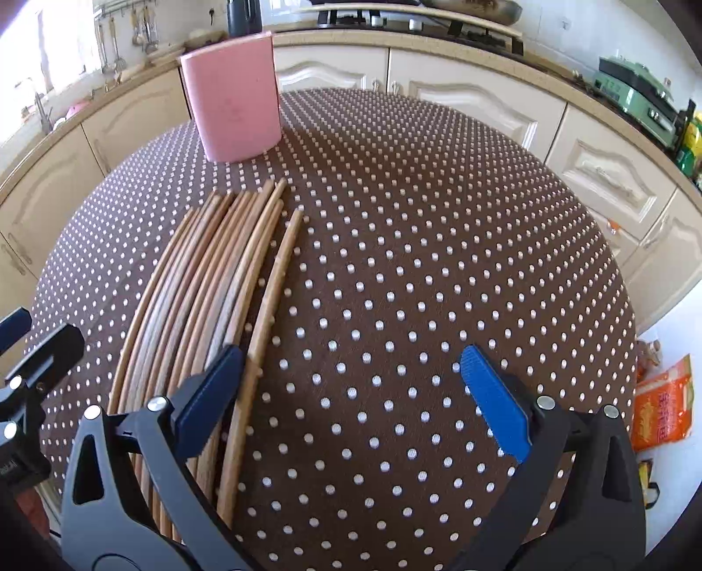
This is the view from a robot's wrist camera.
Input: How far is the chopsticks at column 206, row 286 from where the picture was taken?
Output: 5.3 in
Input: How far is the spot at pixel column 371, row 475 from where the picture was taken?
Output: 3.4 in
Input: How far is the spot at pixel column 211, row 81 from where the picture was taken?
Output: 6.0 in
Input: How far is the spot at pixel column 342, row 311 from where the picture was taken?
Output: 5.2 in
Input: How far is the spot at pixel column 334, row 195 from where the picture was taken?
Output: 7.3 in
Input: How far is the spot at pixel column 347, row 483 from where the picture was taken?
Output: 3.3 in
